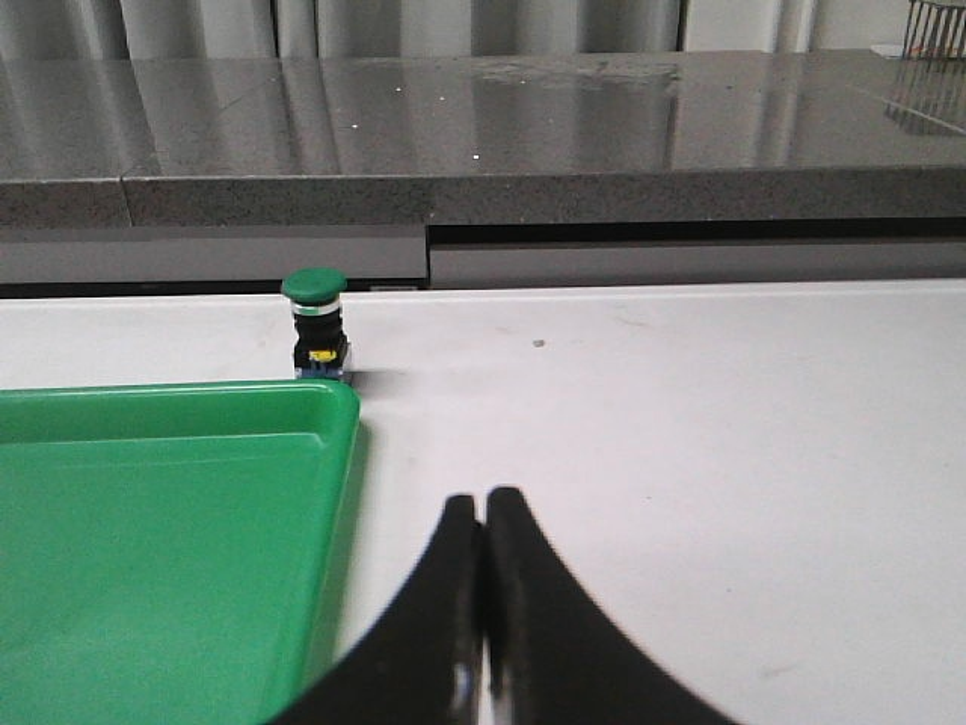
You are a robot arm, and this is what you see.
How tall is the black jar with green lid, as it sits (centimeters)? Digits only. 7.6
